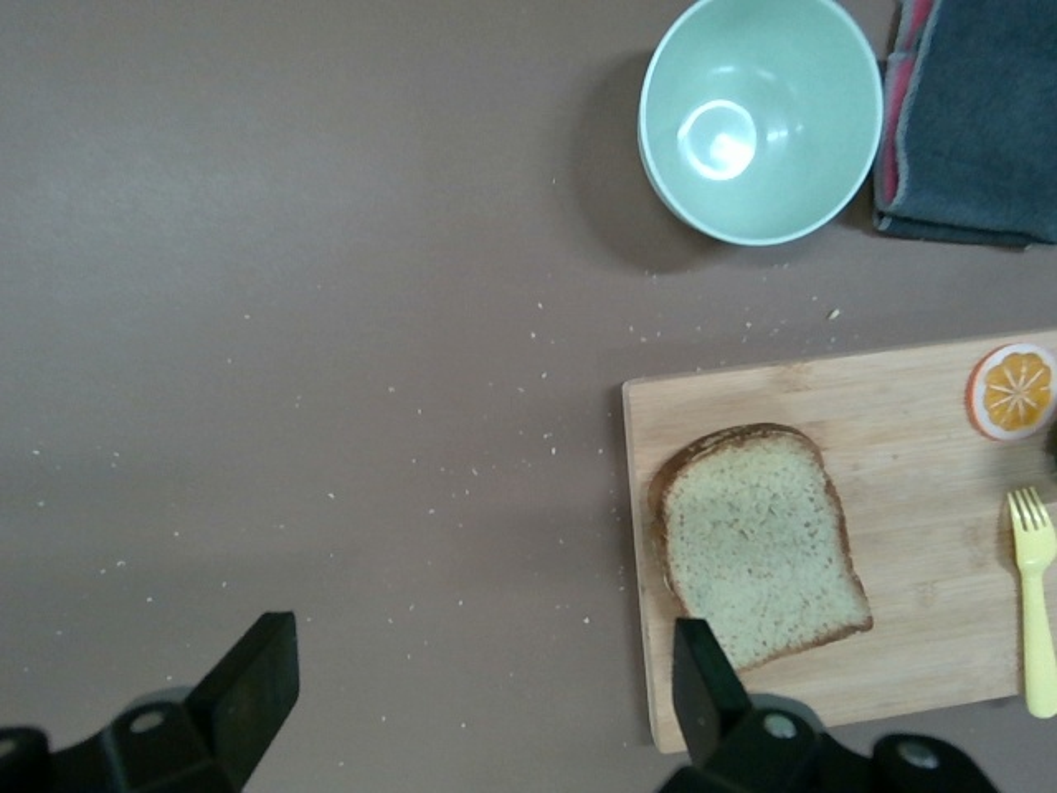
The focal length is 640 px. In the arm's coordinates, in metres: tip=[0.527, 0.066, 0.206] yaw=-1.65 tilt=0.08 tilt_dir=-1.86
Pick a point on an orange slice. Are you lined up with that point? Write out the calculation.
Orange slice: at (1011, 384)
Spot straight below the gripper: (482, 454)
Error right in the picture ≈ 0.312 m
Error up in the picture ≈ 0.039 m
Picture right, in the arm's axes = (cos(yaw), sin(yaw)) = (cos(-1.65), sin(-1.65)) = (-0.079, -0.997)
Picture up, in the arm's axes = (-sin(yaw), cos(yaw)) = (0.997, -0.079)
Move = error right × picture right + error up × picture up = 0.312 × (-0.079, -0.997) + 0.039 × (0.997, -0.079) = (0.014, -0.314) m
Goal = tip + move = (0.527, 0.066) + (0.014, -0.314) = (0.541, -0.248) m
Distance to move = √(0.014² + (-0.314)²) = 0.314 m
Lined up (within 0.02 m)? 0.314 ≥ 0.02, so no
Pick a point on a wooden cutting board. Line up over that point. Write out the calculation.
Wooden cutting board: at (922, 483)
Spot straight below the gripper: (482, 454)
Error right in the picture ≈ 0.266 m
Error up in the picture ≈ -0.022 m
Picture right, in the arm's axes = (cos(yaw), sin(yaw)) = (cos(-1.65), sin(-1.65)) = (-0.079, -0.997)
Picture up, in the arm's axes = (-sin(yaw), cos(yaw)) = (0.997, -0.079)
Move = error right × picture right + error up × picture up = 0.266 × (-0.079, -0.997) + (-0.022) × (0.997, -0.079) = (-0.043, -0.263) m
Goal = tip + move = (0.527, 0.066) + (-0.043, -0.263) = (0.484, -0.197) m
Distance to move = √((-0.043)² + (-0.263)²) = 0.266 m
Lined up already (within 0.02 m)? 0.266 ≥ 0.02, so no
